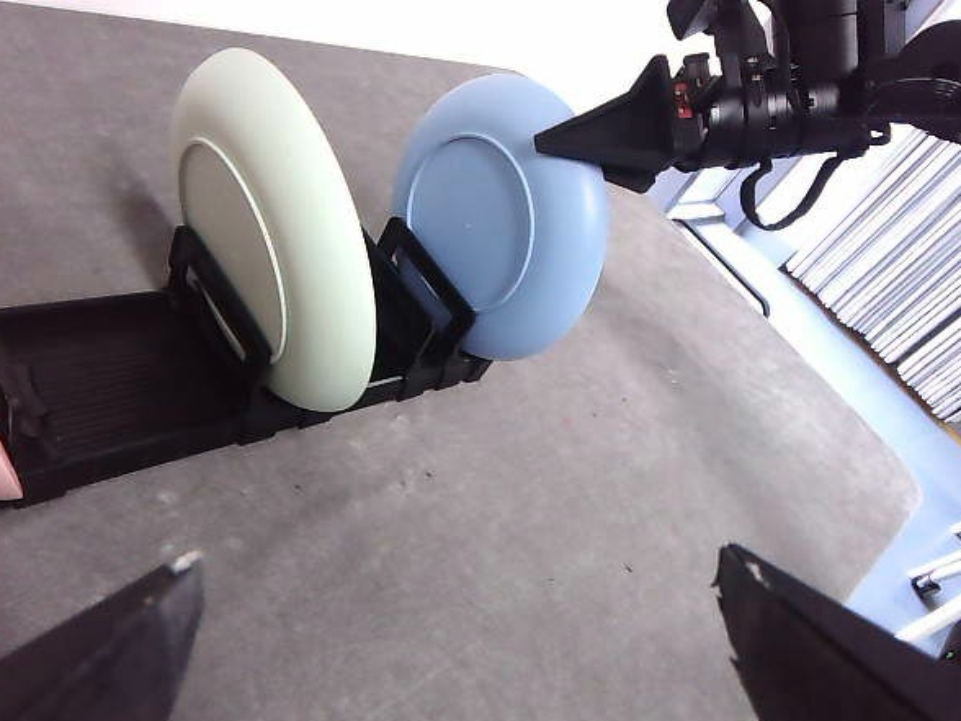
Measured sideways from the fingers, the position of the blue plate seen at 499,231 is 2.4 cm right.
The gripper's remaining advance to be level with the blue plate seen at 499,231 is 39.6 cm.
